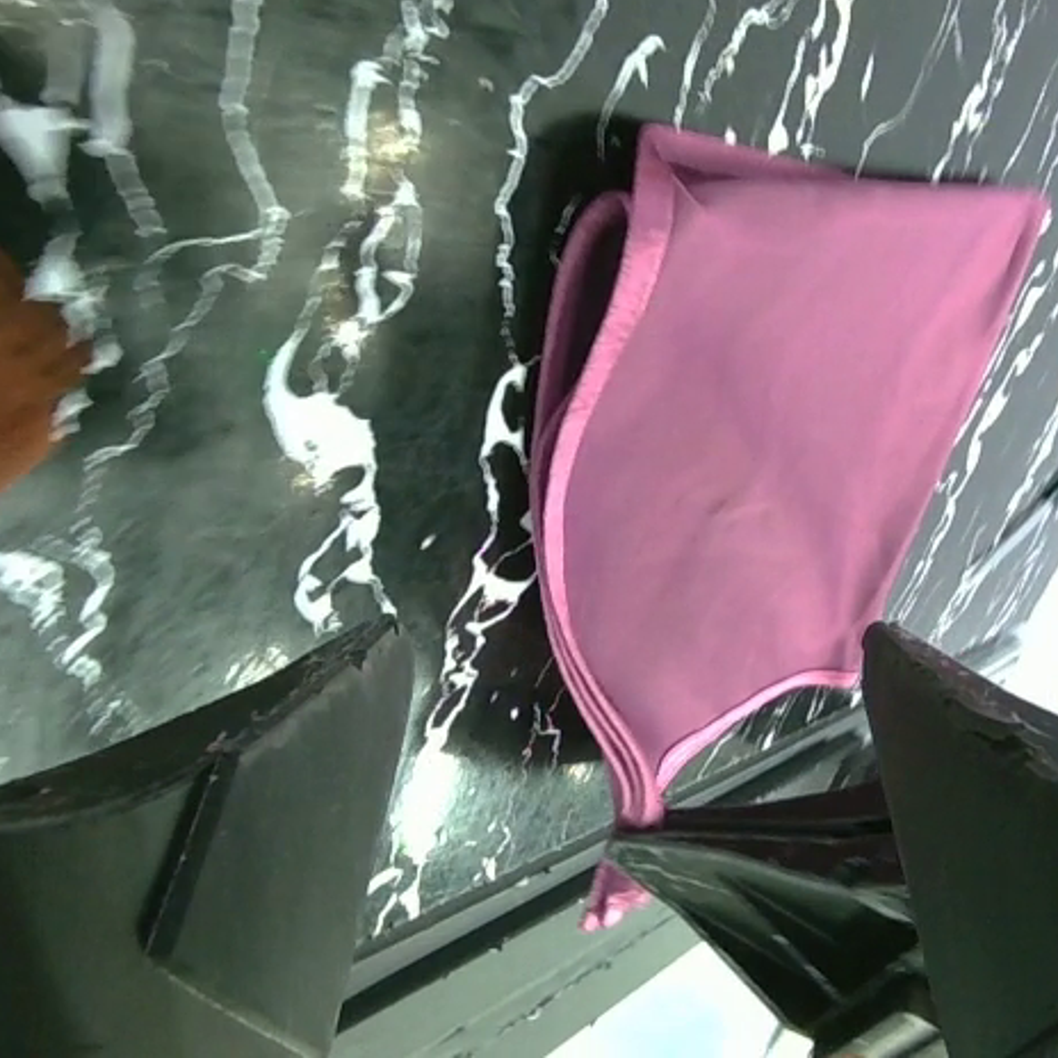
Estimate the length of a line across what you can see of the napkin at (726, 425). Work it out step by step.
Real size ≈ 17.5 cm
Edges: (595, 740), (833, 170)
Size in pixels = sqrt((833 - 595)^2 + (740 - 170)^2) = 618 px
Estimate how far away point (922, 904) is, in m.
0.115
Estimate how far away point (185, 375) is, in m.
0.152
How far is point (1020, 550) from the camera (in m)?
0.679
